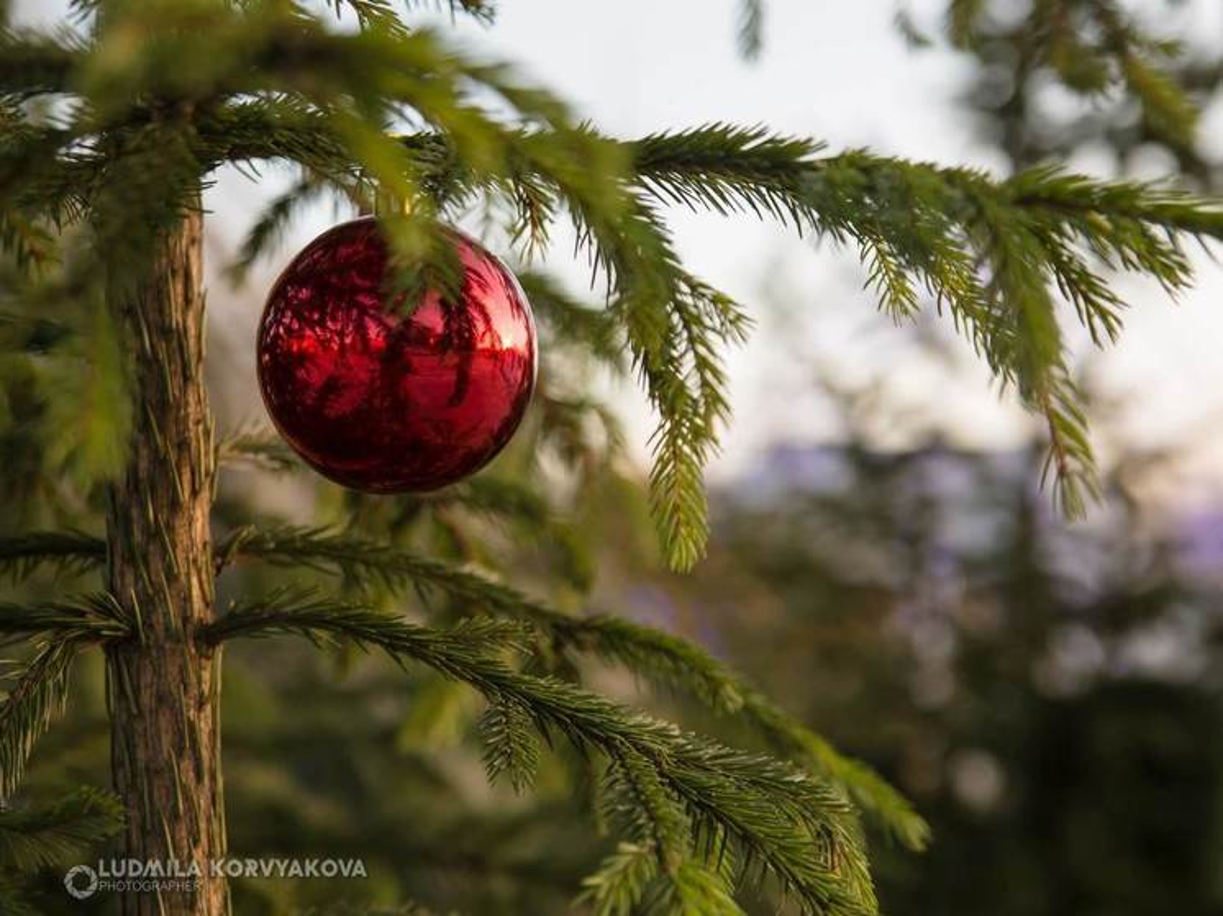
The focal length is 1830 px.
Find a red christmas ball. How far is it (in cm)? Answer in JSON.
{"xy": [394, 362], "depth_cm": 42.4}
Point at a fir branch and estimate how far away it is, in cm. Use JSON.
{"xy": [597, 641], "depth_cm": 52.9}
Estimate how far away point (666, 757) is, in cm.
44.0
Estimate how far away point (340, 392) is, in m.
0.429
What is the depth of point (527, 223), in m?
0.444
